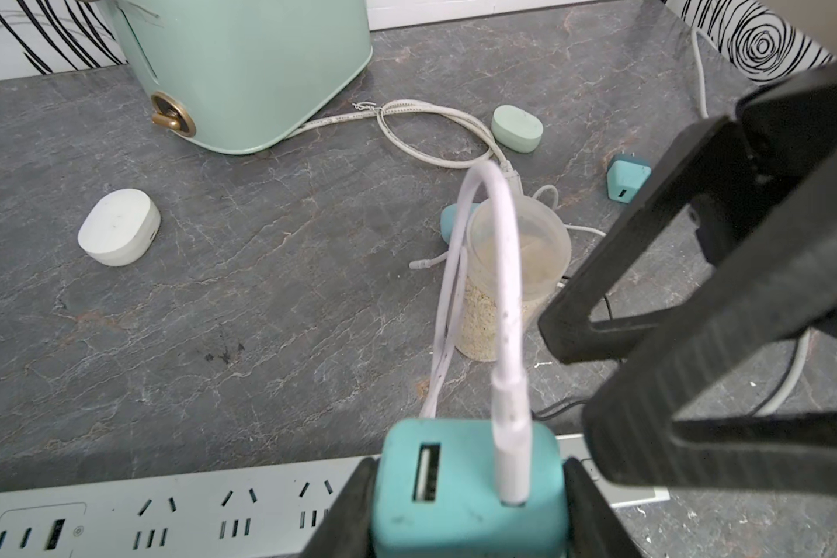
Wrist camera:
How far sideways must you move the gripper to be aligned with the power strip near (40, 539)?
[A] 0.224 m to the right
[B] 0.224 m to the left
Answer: [B]
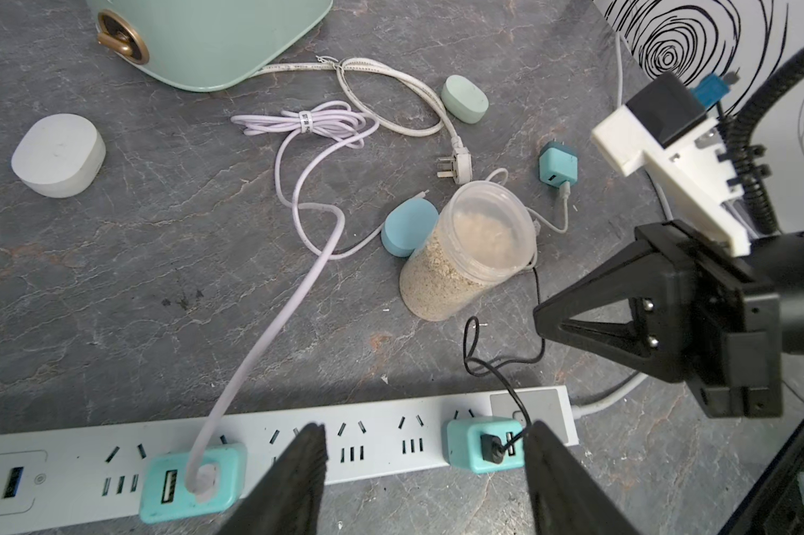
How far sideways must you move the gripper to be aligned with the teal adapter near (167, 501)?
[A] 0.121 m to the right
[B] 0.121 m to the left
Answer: [B]
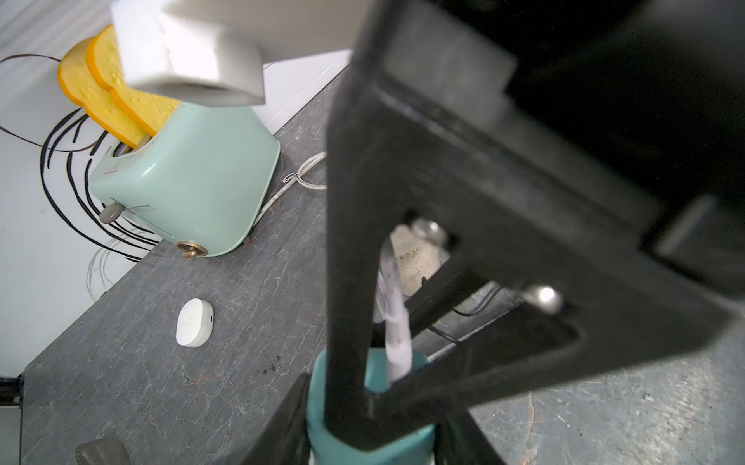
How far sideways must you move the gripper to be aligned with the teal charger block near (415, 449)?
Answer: 0.012 m to the right
